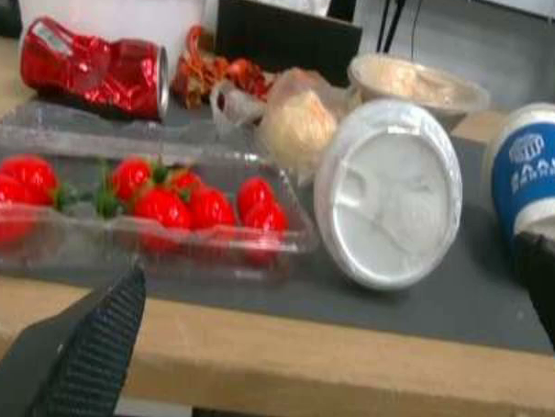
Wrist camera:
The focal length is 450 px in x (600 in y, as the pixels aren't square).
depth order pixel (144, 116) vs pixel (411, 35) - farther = pixel (411, 35)
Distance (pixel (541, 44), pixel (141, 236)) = 334.6 cm
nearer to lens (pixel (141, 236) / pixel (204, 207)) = pixel (141, 236)
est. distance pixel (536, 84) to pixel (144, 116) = 324.8 cm
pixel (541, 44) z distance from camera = 290.2 cm
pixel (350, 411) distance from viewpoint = 20.9 cm
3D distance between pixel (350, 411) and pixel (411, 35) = 291.4 cm
